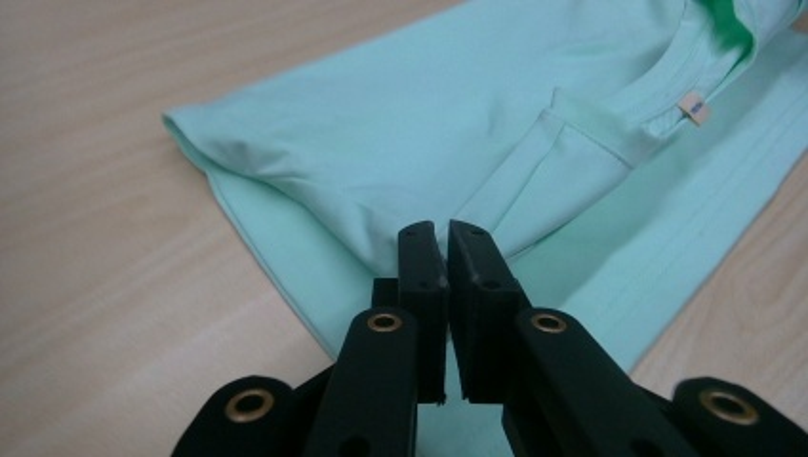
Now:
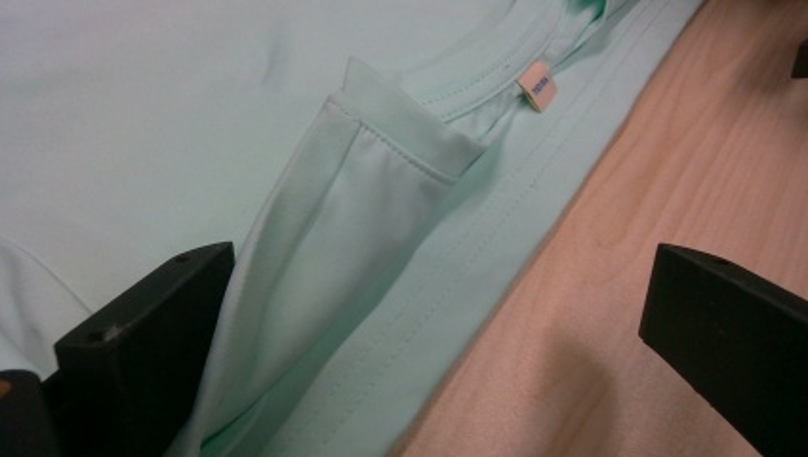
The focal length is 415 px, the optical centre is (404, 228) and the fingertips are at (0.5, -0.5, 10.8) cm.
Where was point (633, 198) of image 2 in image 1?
[785, 273]
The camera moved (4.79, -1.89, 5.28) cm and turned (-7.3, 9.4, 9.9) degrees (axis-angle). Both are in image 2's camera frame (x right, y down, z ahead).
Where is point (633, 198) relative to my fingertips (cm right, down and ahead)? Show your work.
In image 1: (785, 273)
Lens distortion: small
With the camera's turn undone = (785, 273) rotated by (7.3, -9.4, -9.9) degrees = (674, 165)
Parallax in x = 674 - 633 = 41 px
Pixels from centre = 674 - 404 = 270 px
Depth = (focal length × move right - pixels from centre × move ahead) / parallax = (415 × 4.79 - 270 × 5.28) / 41 = (1987.85 - 1425.6) / 41 = 562.25 / 41 = 13.7 cm
Right of the camera = (x - centre x) × depth / focal length = (633 - 404) × 13.7 / 415 = 7.6 cm
Down from the camera = (y - centre y) × depth / focal length = (198 - 228) × 13.7 / 415 = -1.0 cm
Offset = (right, down, depth) - fingertips = (7.6, -1.0, 13.7) - (0.5, -0.5, 10.8) = (7.1, -0.5, 2.9) cm
If I closed now, would that point be between the fingertips? no
